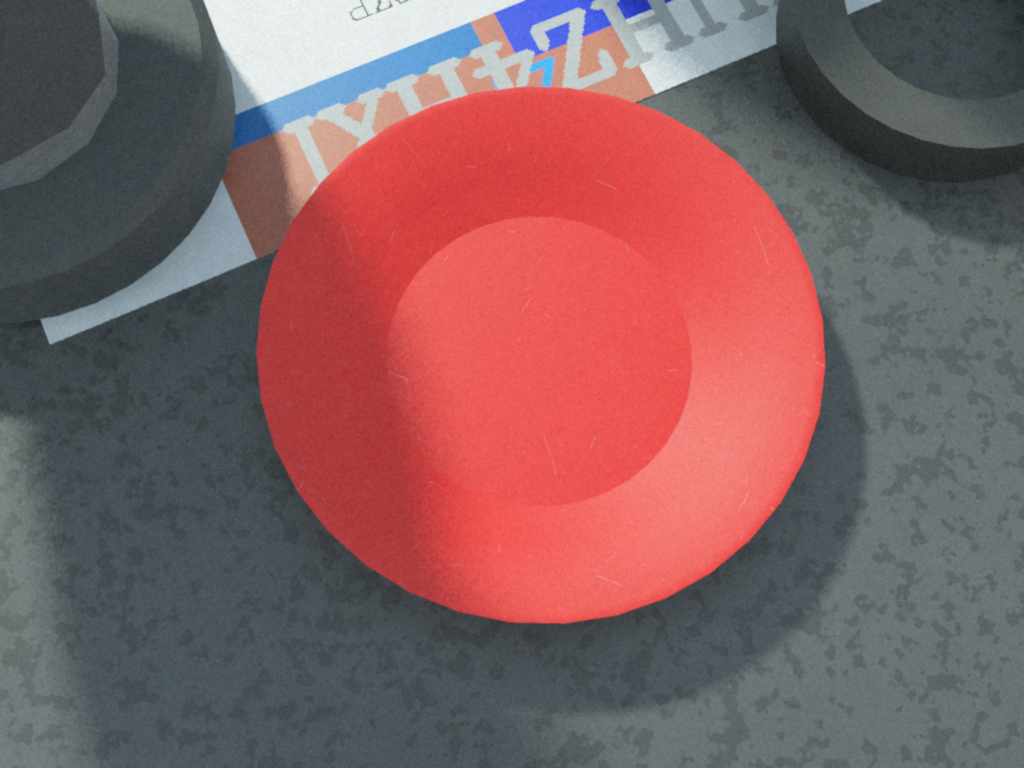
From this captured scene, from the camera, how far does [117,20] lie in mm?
383

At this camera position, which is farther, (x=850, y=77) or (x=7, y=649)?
(x=850, y=77)

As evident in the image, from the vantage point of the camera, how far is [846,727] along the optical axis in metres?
0.36

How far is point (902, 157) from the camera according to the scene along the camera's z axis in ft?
1.31

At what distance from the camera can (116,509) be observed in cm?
37.3

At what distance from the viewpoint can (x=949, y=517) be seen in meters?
0.38

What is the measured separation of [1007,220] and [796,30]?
0.09 metres

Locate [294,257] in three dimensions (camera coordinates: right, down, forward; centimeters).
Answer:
(-6.7, -3.9, 37.5)

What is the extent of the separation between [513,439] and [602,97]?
11.3 centimetres

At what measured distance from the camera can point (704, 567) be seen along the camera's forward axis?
348mm

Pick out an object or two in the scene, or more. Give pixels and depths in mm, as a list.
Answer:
- plate (540, 354): 385 mm

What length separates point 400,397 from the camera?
0.38 m

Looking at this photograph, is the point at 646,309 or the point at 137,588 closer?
the point at 137,588

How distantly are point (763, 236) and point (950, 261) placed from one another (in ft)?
0.22

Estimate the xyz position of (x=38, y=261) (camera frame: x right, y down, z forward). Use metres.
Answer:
(-0.139, -0.036, 0.359)

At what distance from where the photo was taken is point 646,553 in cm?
35.5

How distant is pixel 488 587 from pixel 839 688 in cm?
10.8
